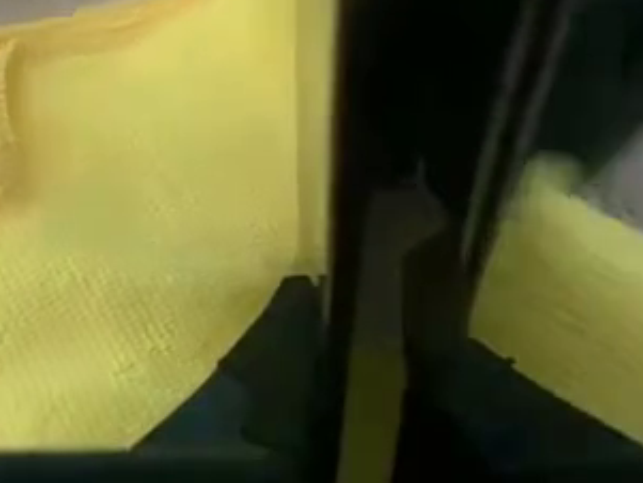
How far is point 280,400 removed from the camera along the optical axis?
0.225 ft

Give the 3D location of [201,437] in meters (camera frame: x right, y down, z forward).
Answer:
(-0.011, 0.017, 0.062)

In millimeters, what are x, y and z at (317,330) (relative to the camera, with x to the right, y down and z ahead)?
(-1, 11, 87)

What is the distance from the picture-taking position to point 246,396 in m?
0.069

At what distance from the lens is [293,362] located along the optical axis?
0.078 m

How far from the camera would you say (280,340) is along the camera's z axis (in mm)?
82

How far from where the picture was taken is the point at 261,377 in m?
0.073

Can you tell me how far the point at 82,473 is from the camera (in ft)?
0.116

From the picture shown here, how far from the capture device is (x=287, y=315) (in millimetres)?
91

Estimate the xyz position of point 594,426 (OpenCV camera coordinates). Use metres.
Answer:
(0.025, 0.017, 0.066)

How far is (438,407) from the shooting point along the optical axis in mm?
72

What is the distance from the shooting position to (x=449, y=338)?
0.083 metres
